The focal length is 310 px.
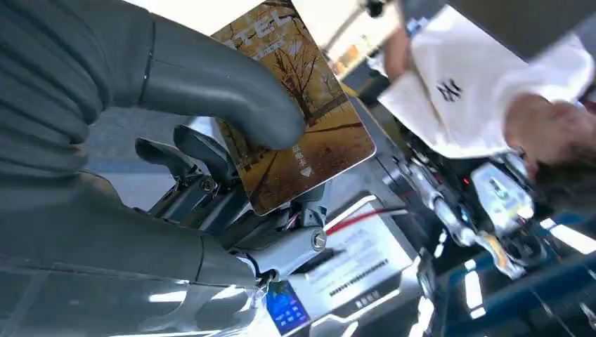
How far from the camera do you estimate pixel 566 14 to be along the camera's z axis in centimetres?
26.8

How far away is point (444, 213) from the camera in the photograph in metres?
1.877

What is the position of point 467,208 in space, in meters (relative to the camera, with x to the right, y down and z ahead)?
(1.056, 0.233, 1.883)

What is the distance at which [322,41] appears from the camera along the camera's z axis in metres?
0.548

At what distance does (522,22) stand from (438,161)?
181.8cm

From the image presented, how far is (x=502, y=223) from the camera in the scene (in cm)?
176.9

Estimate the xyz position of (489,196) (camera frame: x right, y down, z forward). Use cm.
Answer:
(112.8, 15.0, 177.8)

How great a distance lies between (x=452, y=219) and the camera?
72.58 inches

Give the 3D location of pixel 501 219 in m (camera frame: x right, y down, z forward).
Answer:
(1.190, 0.285, 1.765)

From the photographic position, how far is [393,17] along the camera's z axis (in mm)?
547

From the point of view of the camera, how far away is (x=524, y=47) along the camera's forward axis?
0.279 meters

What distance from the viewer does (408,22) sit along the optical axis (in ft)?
1.836

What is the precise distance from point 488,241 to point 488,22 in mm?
1884

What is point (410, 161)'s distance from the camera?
6.571 ft
